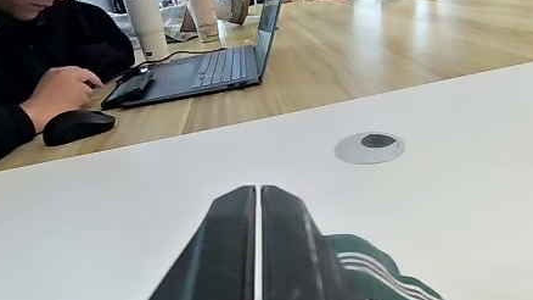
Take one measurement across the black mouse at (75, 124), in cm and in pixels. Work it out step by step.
Physical span ~ 8.6 cm
Opposite edges: (43, 134), (108, 115)
Span in the image = sqrt((108 - 43)**2 + (134 - 115)**2) = 68 px
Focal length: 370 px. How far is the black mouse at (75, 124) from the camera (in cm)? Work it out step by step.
Distance = focal length * physical span / span in the image = 370 * 8.6 / 68 = 46.8 cm
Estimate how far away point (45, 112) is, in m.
0.545
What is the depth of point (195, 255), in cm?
6.8
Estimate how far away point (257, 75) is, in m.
0.556
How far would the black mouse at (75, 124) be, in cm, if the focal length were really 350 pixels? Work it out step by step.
Distance = focal length * physical span / span in the image = 350 * 8.6 / 68 = 44.3 cm
